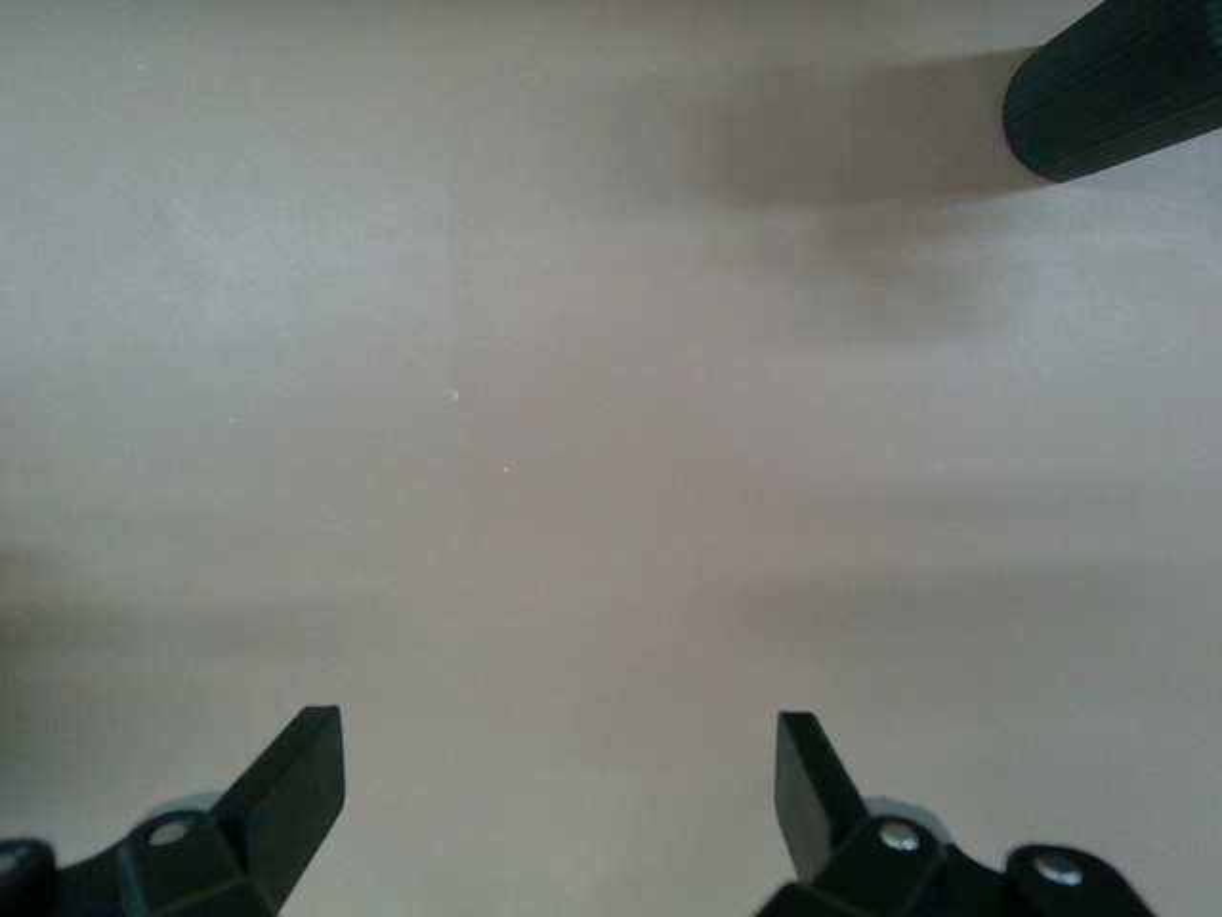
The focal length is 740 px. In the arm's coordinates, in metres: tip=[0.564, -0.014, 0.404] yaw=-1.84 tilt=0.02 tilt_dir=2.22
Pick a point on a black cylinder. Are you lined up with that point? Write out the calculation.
Black cylinder: at (1127, 85)
Going straight down, the gripper lands at: (602, 470)
Gap right in the image ≈ 0.282 m
Gap up in the image ≈ 0.223 m
Image right, in the arm's axes = (cos(yaw), sin(yaw)) = (cos(-1.84), sin(-1.84)) = (-0.266, -0.964)
Image up, in the arm's axes = (-sin(yaw), cos(yaw)) = (0.964, -0.266)
Move = gap right × image right + gap up × image up = 0.282 × (-0.266, -0.964) + 0.223 × (0.964, -0.266) = (0.140, -0.331) m
Target = tip + move = (0.564, -0.014) + (0.140, -0.331) = (0.704, -0.345) m
Length of the move = √(0.140² + (-0.331)²) = 0.359 m
Lined up (within 0.02 m)? 0.359 ≥ 0.02, so no
